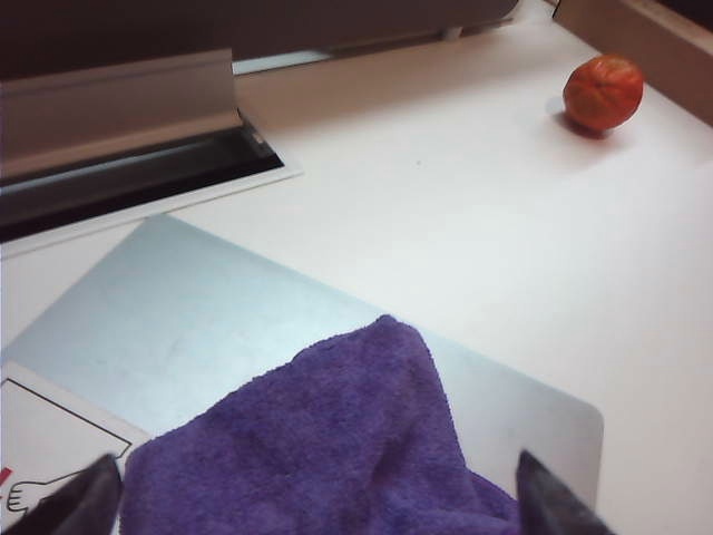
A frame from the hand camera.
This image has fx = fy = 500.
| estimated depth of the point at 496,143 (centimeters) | 52.4 |
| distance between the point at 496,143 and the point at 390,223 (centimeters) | 18.1 |
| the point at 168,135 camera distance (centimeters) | 44.8 |
